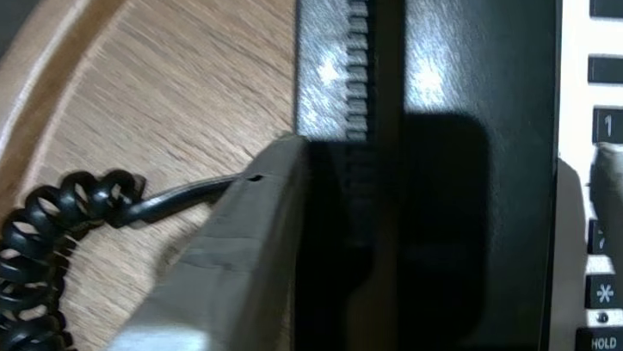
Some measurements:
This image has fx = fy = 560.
Input: Is it the spot at pixel column 332, row 131 or the phone handset located at column 465, row 81 that's farther from the camera?
Output: the spot at pixel column 332, row 131
Input: Relative to the spot at pixel column 194, row 304, how far back does the spot at pixel column 495, row 227 sit?
Output: 45 mm
Input: the depth at the spot at pixel column 483, row 6?
Output: 110 mm
Input: I'd like the distance from the camera to the spot at pixel column 502, row 340.
Output: 112 mm
Input: Kindly provide the distance between the spot at pixel column 332, row 131 and the phone handset located at column 465, row 81.
Output: 51 mm
Input: What's the depth to the spot at pixel column 6, row 298?
Output: 164 mm
